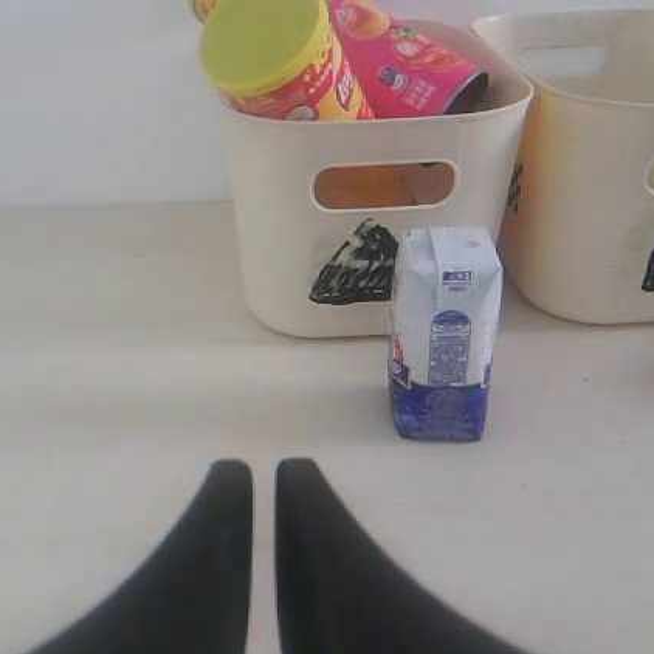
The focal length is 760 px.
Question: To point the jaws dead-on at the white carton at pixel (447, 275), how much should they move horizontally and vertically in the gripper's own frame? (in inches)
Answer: 3.1 in to the right; 0.9 in down

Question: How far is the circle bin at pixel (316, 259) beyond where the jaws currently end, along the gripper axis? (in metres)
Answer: 0.333 m

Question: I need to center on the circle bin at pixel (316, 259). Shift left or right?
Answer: right

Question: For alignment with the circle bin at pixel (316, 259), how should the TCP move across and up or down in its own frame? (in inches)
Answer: 1.1 in to the right; 1.7 in down

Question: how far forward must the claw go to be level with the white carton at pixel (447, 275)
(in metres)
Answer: 0.233 m

